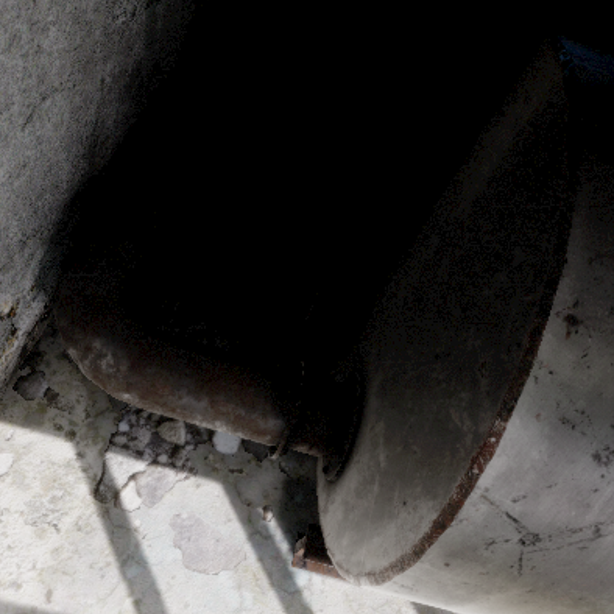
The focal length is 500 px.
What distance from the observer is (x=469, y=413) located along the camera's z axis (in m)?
2.09

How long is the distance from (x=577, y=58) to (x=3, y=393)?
15.6 feet

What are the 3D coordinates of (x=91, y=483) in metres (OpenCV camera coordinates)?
(-1.73, 1.41, 4.13)

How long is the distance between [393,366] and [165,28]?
4381 mm

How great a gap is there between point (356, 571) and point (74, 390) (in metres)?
2.96

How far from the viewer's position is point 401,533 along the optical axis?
7.88 ft

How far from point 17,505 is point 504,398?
148 inches

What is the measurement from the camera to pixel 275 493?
4493mm

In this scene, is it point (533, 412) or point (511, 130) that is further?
point (511, 130)

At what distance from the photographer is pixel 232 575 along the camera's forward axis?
4061 millimetres

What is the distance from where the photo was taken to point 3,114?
293 cm

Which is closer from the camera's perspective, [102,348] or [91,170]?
[102,348]

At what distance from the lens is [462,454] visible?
6.76 ft

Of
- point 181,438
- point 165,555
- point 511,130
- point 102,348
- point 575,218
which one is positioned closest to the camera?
point 575,218

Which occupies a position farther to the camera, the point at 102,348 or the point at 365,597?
the point at 365,597

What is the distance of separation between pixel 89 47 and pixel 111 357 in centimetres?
233

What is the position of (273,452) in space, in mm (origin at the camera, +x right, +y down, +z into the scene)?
(-239, 1047, 3704)

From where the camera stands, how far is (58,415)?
4.35 meters

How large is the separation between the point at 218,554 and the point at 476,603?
2285mm

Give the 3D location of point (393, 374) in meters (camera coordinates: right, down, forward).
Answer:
(0.55, 0.42, 3.18)

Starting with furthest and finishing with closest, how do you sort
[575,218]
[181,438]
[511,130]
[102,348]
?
[181,438]
[102,348]
[511,130]
[575,218]

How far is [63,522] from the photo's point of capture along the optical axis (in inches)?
155

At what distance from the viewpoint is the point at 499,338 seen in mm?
2032
